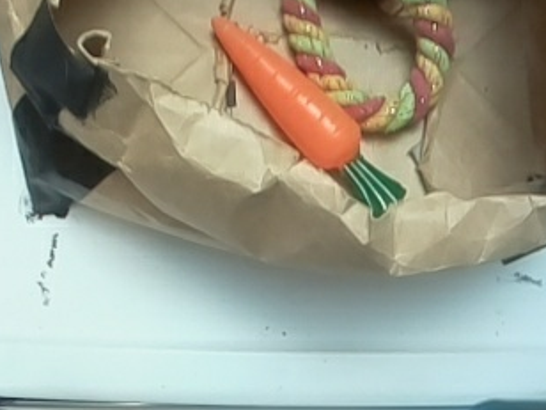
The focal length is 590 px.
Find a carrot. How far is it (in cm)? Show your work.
Location: (323, 134)
Opposite edges: (283, 131), (324, 91)
Size in the image = sqrt((324 - 283)^2 + (131 - 91)^2) = 57 px
Real size: about 2.7 cm
Distance = focal length * real size / size in the image = 590 * 2.7 / 57 = 27.9 cm
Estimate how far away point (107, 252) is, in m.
0.285
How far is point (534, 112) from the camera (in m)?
0.294
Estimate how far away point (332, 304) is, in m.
0.282
